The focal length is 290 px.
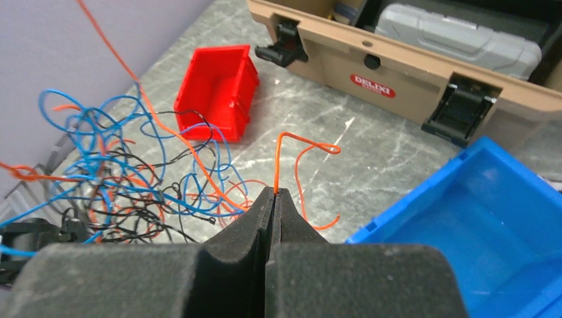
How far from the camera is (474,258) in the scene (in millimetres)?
375

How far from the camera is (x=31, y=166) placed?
2.140 feet

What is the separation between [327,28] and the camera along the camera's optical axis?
38.3 cm

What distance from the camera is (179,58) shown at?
70.3cm

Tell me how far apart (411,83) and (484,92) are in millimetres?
95

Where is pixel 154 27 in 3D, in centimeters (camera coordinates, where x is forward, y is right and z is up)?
(71.8, -31.2, 32.5)

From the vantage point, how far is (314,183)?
0.480 m

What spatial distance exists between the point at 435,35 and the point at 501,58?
0.081m

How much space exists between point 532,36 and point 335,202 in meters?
0.367

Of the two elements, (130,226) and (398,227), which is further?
(130,226)

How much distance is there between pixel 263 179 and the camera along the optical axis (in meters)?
0.508

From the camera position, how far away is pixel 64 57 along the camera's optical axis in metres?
0.605

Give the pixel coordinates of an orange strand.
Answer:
(277, 162)

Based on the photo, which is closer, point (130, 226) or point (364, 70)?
point (364, 70)

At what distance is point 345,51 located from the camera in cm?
38.0

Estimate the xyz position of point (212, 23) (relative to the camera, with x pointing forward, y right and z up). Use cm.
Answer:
(72.7, -17.0, 33.8)

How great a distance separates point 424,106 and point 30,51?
2.333 ft

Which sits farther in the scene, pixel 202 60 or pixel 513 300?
pixel 202 60
